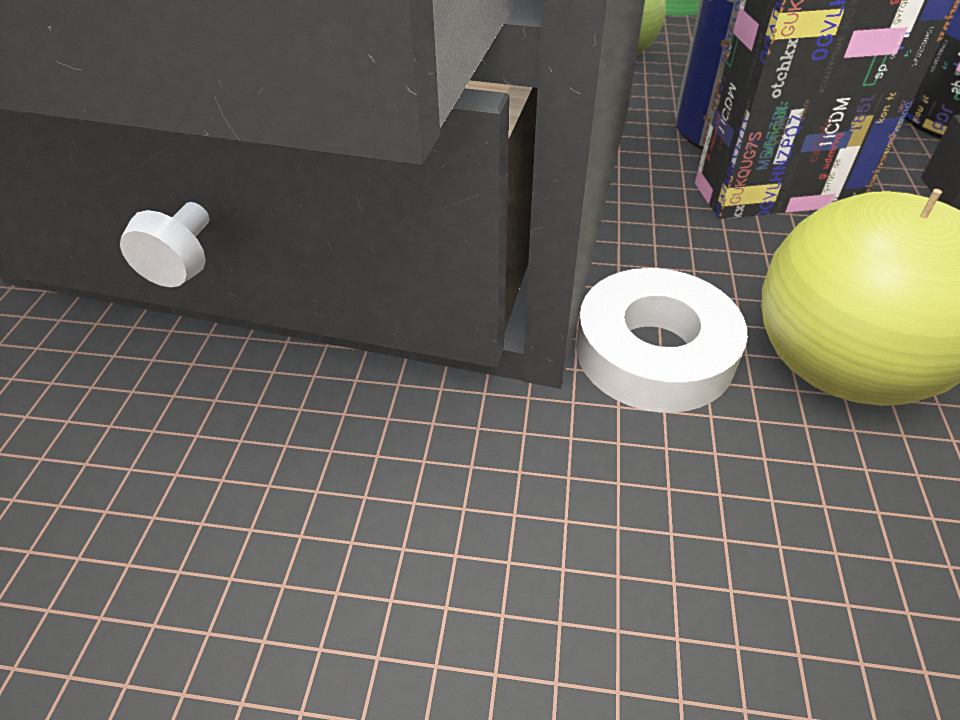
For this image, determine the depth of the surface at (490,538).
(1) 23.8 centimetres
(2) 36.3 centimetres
(1)
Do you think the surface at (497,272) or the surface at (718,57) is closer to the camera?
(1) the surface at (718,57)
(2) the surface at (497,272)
(2)
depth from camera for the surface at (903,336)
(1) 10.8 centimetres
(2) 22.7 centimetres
(2)
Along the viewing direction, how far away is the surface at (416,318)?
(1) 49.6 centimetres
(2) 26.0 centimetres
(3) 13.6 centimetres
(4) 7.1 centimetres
(2)
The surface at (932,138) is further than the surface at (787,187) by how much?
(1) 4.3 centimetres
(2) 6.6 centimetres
(2)
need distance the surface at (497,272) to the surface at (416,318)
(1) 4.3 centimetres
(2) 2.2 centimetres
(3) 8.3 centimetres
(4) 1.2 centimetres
(1)
